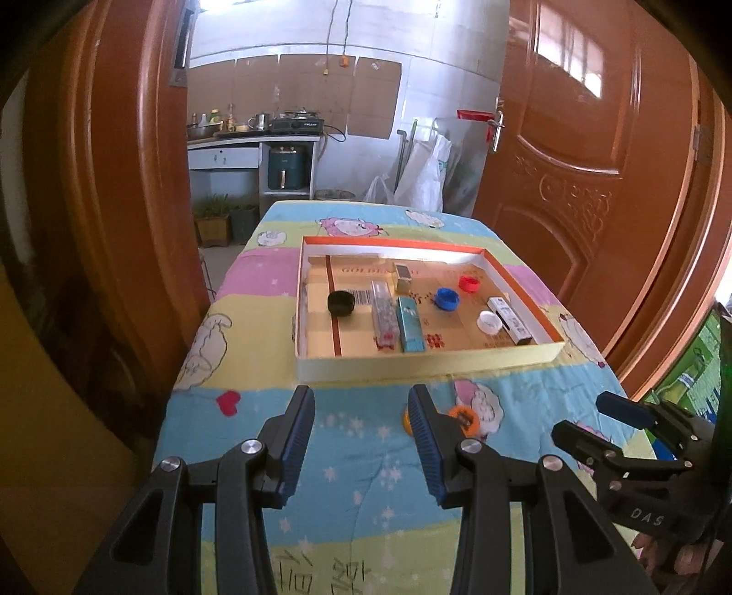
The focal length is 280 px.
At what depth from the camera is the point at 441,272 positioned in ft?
1.335

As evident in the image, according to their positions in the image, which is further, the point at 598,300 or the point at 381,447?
the point at 598,300

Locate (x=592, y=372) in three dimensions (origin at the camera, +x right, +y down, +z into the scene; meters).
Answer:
(0.311, 0.072, 0.282)

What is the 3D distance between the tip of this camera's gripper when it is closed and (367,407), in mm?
101

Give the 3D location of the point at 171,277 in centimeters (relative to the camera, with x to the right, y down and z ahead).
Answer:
(-17.5, -3.9, 21.1)

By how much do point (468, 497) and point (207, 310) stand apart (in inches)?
12.30

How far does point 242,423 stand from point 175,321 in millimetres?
122

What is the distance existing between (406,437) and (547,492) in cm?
16.1

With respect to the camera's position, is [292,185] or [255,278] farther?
[292,185]

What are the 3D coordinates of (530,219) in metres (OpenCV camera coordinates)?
(0.551, -0.331, 0.768)

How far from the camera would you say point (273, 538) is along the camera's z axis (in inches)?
5.21

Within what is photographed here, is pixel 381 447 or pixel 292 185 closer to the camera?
pixel 381 447

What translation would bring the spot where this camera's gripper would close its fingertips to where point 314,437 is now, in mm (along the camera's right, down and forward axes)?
(-36, 54, 66)

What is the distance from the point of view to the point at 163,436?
168mm

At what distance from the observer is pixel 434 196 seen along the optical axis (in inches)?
55.47

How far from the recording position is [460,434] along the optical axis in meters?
0.085

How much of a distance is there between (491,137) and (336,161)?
1.253 meters

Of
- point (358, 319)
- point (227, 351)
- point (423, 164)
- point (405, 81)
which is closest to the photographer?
point (227, 351)

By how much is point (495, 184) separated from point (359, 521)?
115.5cm

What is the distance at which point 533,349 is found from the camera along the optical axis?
0.261 metres

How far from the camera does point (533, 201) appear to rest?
736 millimetres

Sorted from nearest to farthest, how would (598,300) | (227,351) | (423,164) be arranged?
(227,351), (598,300), (423,164)

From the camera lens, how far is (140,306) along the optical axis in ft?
0.562

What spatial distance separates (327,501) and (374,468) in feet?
0.141

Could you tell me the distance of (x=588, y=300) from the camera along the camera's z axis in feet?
1.836

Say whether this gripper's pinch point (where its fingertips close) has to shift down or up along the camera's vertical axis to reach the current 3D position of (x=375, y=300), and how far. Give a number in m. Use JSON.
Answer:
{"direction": "up", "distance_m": 0.055}

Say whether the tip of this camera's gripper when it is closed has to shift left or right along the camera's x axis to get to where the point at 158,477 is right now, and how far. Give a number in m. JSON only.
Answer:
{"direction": "left", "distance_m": 0.059}
